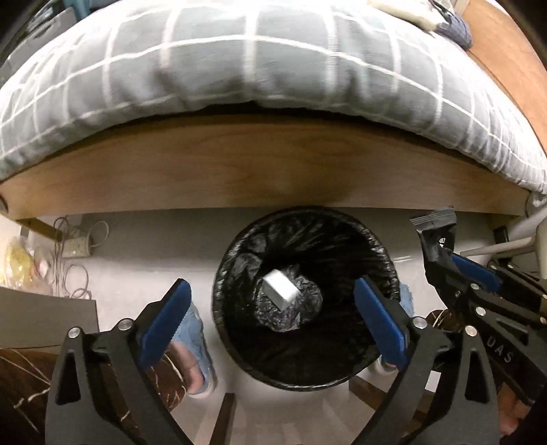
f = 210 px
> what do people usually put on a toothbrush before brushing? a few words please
toothpaste
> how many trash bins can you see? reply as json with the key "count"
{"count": 1}
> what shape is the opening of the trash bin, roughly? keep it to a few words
round
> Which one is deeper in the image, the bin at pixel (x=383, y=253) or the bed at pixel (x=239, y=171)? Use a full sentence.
Of the bed at pixel (x=239, y=171) and the bin at pixel (x=383, y=253), the camera is farther from the bin.
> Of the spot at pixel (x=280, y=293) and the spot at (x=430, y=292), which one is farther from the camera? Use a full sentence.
Of the pair the spot at (x=430, y=292) and the spot at pixel (x=280, y=293), the one farther out is the spot at (x=430, y=292).
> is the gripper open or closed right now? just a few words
wide open
